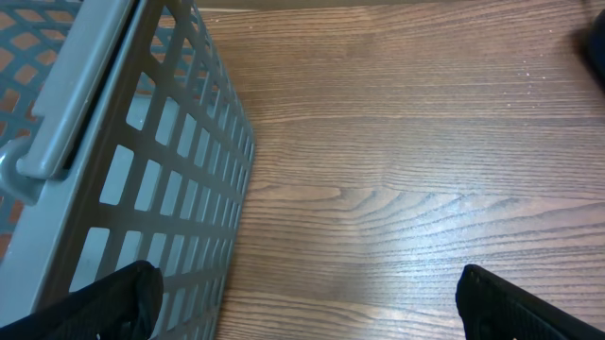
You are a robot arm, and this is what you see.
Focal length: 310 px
What's the camera depth reading for the spot at column 70, row 85? Give it in centimetres.
Answer: ~9.5 cm.
From the camera, how far is the spot at column 245, row 62? Give it in centimetres.
Answer: ~41.9 cm.
what depth is the spot at column 501, row 270 at
Give it in centimetres.
Answer: ~30.7 cm.
In terms of distance from the camera, does the spot at column 295, row 159 exceed the spot at column 68, row 161?
Answer: Yep.
Determine whether the spot at column 271, row 115 is positioned at a distance of less than 95 cm from the camera.
Answer: Yep.
Depth of the spot at column 23, row 72 from the viewer? Give it in centimetres.
Answer: ~32.1 cm.
How far is it from the spot at column 271, row 115 over to the spot at column 501, row 270? Give it in centimetres.
Answer: ~30.7 cm.
